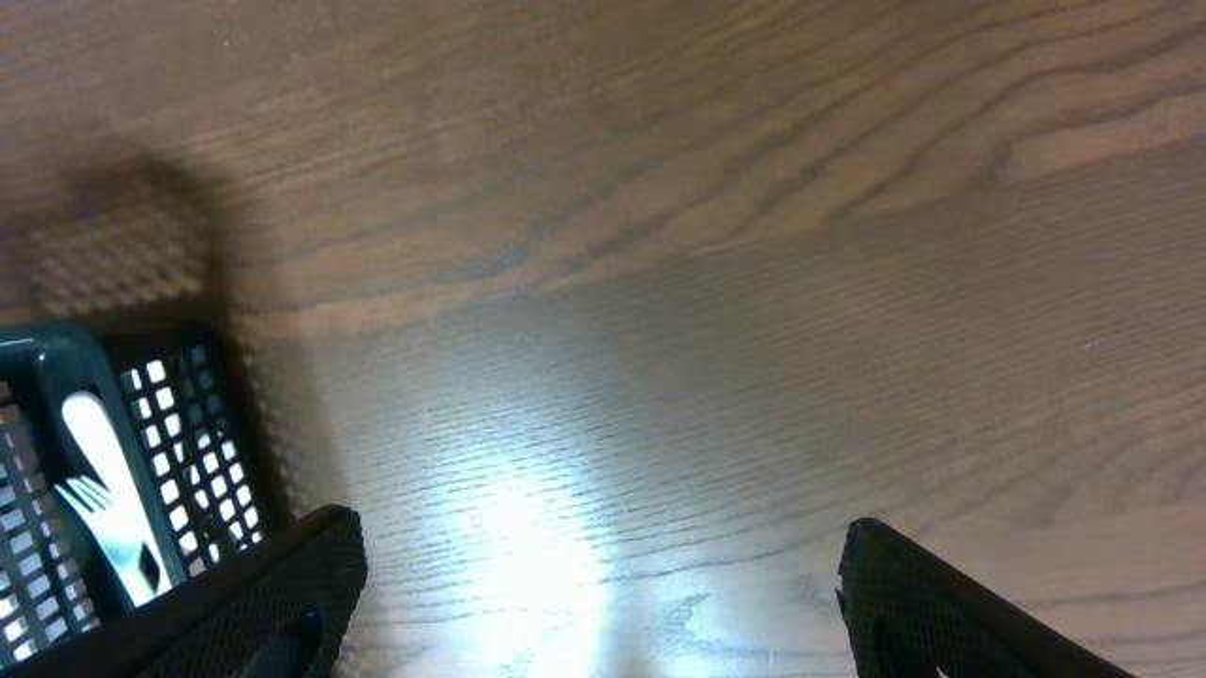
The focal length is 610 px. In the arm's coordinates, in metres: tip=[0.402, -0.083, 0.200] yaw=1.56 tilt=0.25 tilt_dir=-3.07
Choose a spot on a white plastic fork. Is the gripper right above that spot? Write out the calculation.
White plastic fork: pixel (119, 539)
Going straight down, the gripper lands at: (608, 332)
Gap right in the image ≈ -0.261 m
Gap up in the image ≈ -0.116 m
Image right, in the arm's axes = (cos(yaw), sin(yaw)) = (cos(1.56), sin(1.56)) = (0.011, 1.000)
Image up, in the arm's axes = (-sin(yaw), cos(yaw)) = (-1.000, 0.011)
Move = gap right × image right + gap up × image up = -0.261 × (0.011, 1.000) + (-0.116) × (-1.000, 0.011) = (0.113, -0.262) m
Target = tip + move = (0.402, -0.083) + (0.113, -0.262) = (0.515, -0.345) m
Length of the move = √(0.113² + (-0.262)²) = 0.285 m
Lined up (within 0.02 m)? 0.285 ≥ 0.02, so no
